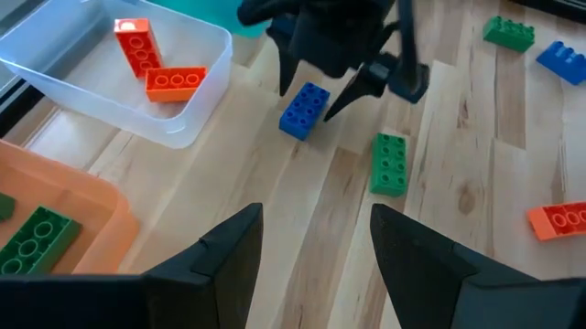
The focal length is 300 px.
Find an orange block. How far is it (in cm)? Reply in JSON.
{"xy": [133, 32], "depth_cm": 28.9}
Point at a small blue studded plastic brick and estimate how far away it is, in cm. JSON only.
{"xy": [306, 108], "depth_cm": 32.5}
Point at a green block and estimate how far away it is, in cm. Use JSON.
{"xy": [35, 248], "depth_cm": 24.0}
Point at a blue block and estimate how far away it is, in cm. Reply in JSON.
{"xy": [558, 58], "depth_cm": 40.9}
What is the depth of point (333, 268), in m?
0.272
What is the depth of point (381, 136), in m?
0.318
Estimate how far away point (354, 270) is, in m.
0.273
